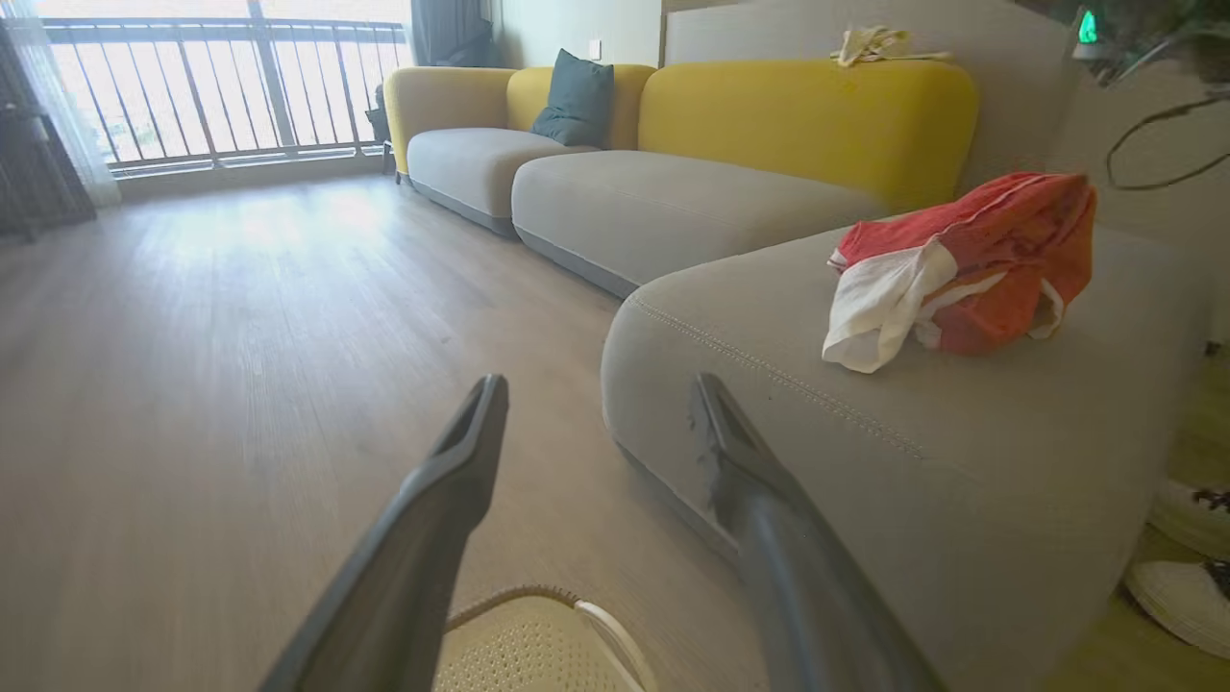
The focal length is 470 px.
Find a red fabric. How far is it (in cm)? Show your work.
Position in the image: (1014, 229)
Edge pixels: (959, 200), (1006, 342)
Apparent size = sqrt((1006 - 959)**2 + (342 - 200)**2) = 150 px
Real size ~ 13.6 cm
Depth = focal length * real size / apparent size = 470 * 13.6 / 150 = 42.6 cm
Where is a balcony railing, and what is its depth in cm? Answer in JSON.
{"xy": [215, 92], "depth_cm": 256.3}
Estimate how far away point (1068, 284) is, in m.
0.42
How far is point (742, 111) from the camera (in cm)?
145.8
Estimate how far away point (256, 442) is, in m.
0.85
